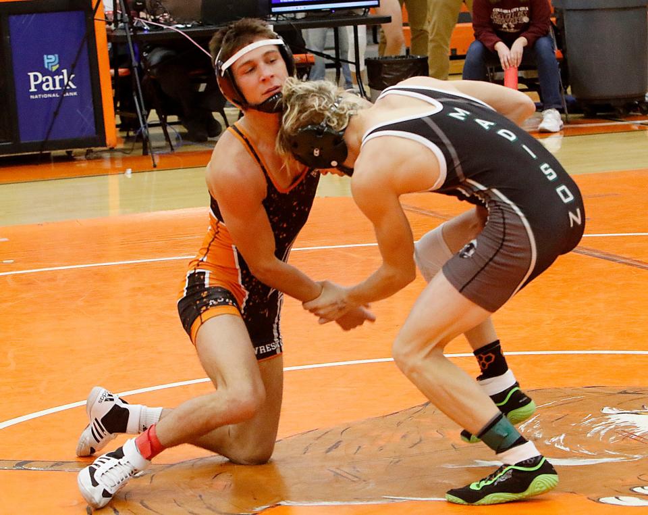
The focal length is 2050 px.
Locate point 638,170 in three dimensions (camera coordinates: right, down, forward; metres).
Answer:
(2.33, -0.64, 15.20)

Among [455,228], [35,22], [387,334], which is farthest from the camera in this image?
[35,22]

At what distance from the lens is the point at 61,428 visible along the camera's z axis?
23.0 ft

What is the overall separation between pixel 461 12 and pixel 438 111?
26.6 metres

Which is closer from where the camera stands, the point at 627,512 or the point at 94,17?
the point at 627,512

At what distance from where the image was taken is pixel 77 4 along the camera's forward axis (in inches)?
687

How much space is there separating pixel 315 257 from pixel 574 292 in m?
2.06

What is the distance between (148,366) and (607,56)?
39.8 feet

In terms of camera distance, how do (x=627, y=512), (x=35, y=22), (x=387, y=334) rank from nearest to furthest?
1. (x=627, y=512)
2. (x=387, y=334)
3. (x=35, y=22)

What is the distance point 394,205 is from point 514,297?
4.33 meters

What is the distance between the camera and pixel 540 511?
17.4ft

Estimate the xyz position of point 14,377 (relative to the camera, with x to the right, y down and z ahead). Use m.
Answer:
(-1.21, 0.47, 8.03)

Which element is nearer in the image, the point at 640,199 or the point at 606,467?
the point at 606,467

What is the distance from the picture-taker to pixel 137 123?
21.2 metres

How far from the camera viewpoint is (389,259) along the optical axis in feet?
18.7

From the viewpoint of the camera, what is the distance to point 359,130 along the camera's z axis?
562 centimetres

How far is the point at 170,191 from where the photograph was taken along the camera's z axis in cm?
1545

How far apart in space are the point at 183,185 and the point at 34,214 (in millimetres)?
1834

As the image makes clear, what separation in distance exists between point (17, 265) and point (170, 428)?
5821mm

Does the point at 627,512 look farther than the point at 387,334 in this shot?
No

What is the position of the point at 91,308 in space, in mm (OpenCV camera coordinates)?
(-1116, 245, 9836)

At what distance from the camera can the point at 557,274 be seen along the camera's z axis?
1026cm

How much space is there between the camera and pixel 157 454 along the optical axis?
605 cm
